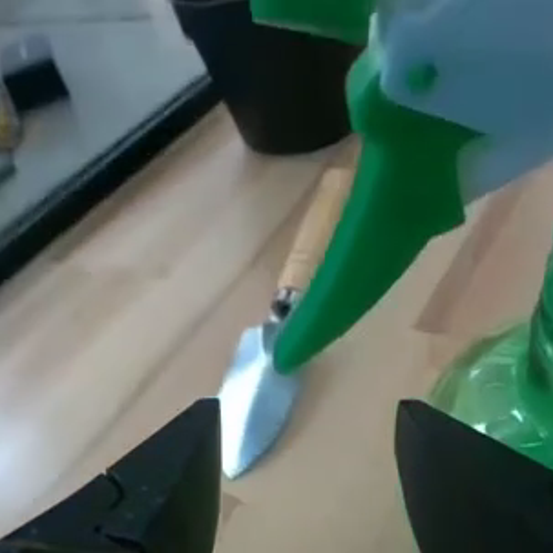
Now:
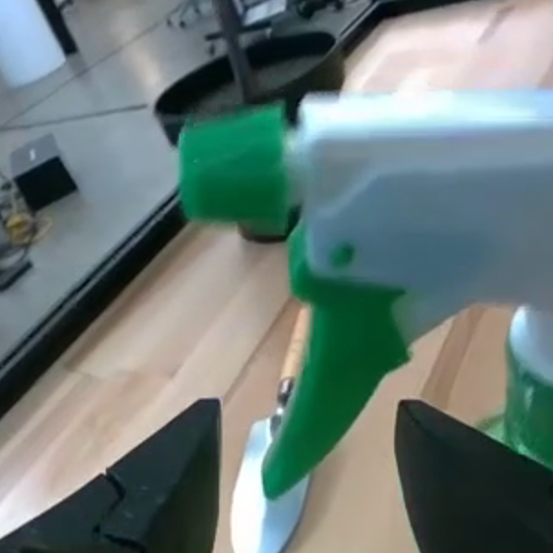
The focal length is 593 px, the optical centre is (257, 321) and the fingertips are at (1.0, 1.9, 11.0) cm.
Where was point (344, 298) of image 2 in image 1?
[411, 135]
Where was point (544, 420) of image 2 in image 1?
out of view
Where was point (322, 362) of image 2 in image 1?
[363, 218]
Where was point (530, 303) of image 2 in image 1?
out of view
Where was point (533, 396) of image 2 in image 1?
out of view
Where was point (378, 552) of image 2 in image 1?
[365, 460]
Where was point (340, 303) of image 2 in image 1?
[405, 142]
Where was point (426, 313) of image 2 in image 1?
[493, 167]
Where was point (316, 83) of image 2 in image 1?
out of view
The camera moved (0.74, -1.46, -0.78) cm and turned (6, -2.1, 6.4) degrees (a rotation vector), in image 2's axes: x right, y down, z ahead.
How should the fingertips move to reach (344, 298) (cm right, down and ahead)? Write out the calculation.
Same point in image 1: (411, 135)
Lens distortion: small
With the camera's turn undone = (411, 135) rotated by (-6, 2.1, -6.4) degrees = (412, 183)
Shift in y = 183 − 298 = -115 px
Pixels from centre = 183 − 321 = -138 px
Depth = (focal length × move down − pixels from centre × move ahead) ÷ shift = (593 × (-1.46) − (-138) × (-0.78)) ÷ (-115) = (-865.78 − 107.64) ÷ (-115) = -973.42 ÷ (-115) = 8.5 cm
Right of the camera = (x − centre x) × depth ÷ focal length = (344 − 257) × 8.5 ÷ 593 = 1.2 cm
Down from the camera = (y − centre y) × depth ÷ focal length = (298 − 321) × 8.5 ÷ 593 = -0.3 cm
From the fingertips = (right, down, depth) − fingertips = (1.2, -0.3, 8.5) − (1.0, 1.9, 11.0) = (0.2, -2.2, -2.5) cm
Between the fingers? no
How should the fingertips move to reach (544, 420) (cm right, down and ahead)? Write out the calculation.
Same point in image 1: out of view, so can't triangulate
Estimated depth ≈ 10.4 cm
Right of the camera = (x − centre x) × depth ÷ focal length = (544 − 257) × 10.4 ÷ 593 = 5.0 cm
Down from the camera = (y − centre y) × depth ÷ focal length = (420 − 321) × 10.4 ÷ 593 = 1.7 cm
From the fingertips = (right, down, depth) − fingertips = (5.0, 1.7, 10.4) − (1.0, 1.9, 11.0) = (4.0, -0.2, -0.6) cm
Between the fingers? maybe
